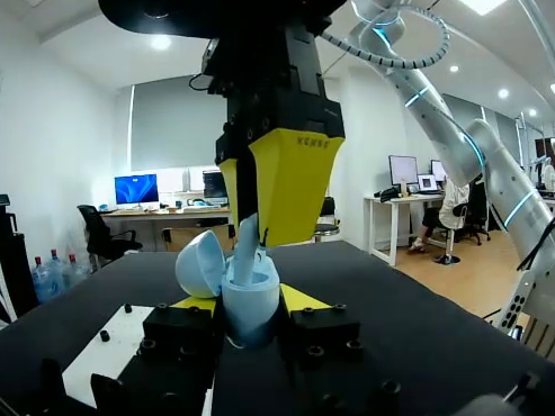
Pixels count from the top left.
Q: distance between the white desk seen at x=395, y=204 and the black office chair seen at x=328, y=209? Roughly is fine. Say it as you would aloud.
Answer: Seventy-six centimetres.
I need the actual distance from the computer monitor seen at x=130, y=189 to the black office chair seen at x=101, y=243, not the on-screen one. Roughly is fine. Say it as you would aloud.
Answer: One hundred one centimetres.
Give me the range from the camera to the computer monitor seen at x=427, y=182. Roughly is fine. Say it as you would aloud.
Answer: Two hundred twenty centimetres.
